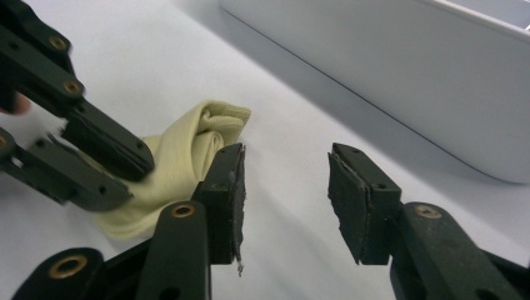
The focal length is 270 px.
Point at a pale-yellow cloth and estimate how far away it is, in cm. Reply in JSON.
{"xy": [206, 129], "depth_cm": 12.8}
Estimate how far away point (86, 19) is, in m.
0.266
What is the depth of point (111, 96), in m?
0.205
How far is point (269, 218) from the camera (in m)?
0.147
